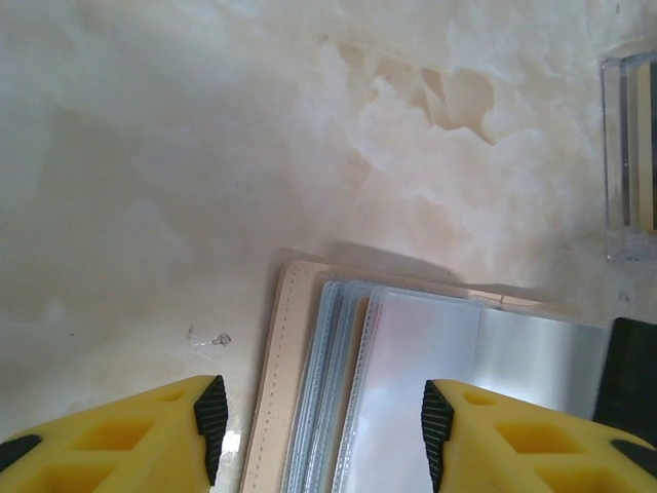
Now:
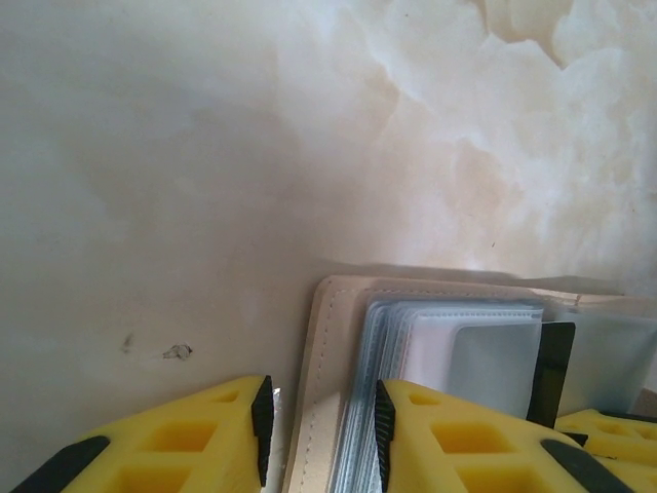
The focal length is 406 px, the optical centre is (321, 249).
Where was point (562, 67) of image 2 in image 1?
[491, 144]
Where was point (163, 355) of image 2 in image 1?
[212, 342]
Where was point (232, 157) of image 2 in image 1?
[260, 210]
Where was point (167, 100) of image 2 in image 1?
[222, 176]
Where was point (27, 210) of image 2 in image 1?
[138, 242]
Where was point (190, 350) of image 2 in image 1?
[229, 339]
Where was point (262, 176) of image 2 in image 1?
[279, 222]
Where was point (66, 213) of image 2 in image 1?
[159, 245]
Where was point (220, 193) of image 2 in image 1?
[252, 233]
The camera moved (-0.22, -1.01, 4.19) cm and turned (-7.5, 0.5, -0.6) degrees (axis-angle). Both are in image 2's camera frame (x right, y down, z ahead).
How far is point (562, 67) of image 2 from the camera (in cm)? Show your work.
Match in image 1: (491, 144)
Lens distortion: small
Corrected for the turn = (491, 144) rotated by (7.5, -0.5, 0.6) degrees = (496, 87)
Parallax in x = 496 - 562 = -66 px
Pixels from centre = 496 - 321 = 175 px
Depth = (focal length × move right - pixels from centre × move ahead) / parallax = (406 × (-0.22) - 175 × 4.19) / (-66) = (-89.32 - 733.25) / (-66) = -822.57 / (-66) = 12.5 cm
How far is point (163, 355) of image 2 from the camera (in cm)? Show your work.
Match in image 1: (212, 342)
Lens distortion: small
Corrected for the turn = (212, 342) rotated by (7.5, -0.5, 0.6) degrees = (210, 286)
Parallax in y = 286 - 355 = -69 px
Pixels from centre = 286 - 249 = 37 px
Depth = (focal length × move down - pixels from centre × move ahead) / parallax = (406 × (-1.01) - 37 × 4.19) / (-69) = (-410.06 - 155.03) / (-69) = -565.09 / (-69) = 8.2 cm
